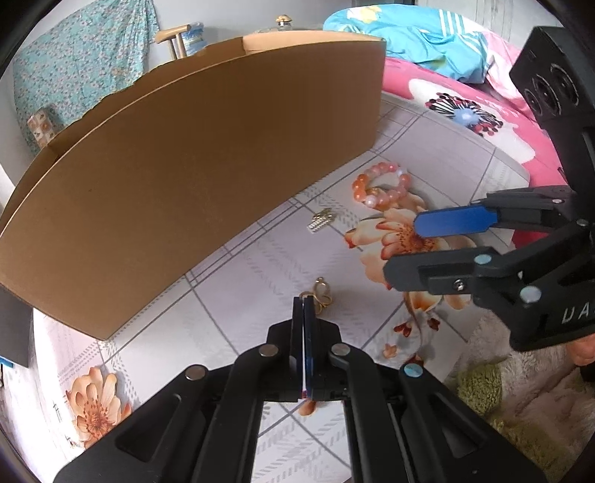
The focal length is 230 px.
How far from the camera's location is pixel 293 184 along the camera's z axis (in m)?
0.165

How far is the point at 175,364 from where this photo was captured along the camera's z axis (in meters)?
0.110

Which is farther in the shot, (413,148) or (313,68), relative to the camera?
(413,148)

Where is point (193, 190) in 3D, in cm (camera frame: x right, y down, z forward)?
(-5.4, -2.7, 10.9)

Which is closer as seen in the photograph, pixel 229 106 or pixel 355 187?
pixel 229 106

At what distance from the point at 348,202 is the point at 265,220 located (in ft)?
0.208

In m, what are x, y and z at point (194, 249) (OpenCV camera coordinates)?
(-0.065, 0.005, 0.137)

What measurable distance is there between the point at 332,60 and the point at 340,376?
0.520 ft

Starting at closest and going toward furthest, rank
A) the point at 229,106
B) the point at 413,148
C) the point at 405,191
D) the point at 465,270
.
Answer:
the point at 465,270, the point at 229,106, the point at 405,191, the point at 413,148

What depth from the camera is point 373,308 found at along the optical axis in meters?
0.123

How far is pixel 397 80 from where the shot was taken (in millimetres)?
280

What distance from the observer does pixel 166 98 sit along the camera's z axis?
2.63 inches

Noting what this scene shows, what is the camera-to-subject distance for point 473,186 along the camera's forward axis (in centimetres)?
16.7

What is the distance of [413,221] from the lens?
0.483ft

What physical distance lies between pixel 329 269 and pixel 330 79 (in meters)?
0.120

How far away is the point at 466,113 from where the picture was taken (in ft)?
0.733

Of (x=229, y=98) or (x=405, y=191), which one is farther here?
(x=405, y=191)

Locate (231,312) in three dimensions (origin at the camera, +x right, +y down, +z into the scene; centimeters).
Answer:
(-3.9, 4.2, 12.8)

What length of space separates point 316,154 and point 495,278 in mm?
138

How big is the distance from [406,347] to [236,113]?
0.491 ft

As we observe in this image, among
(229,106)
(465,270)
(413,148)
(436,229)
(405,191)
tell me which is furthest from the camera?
(413,148)

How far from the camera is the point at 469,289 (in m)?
0.067

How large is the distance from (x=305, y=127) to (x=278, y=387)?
0.138 meters
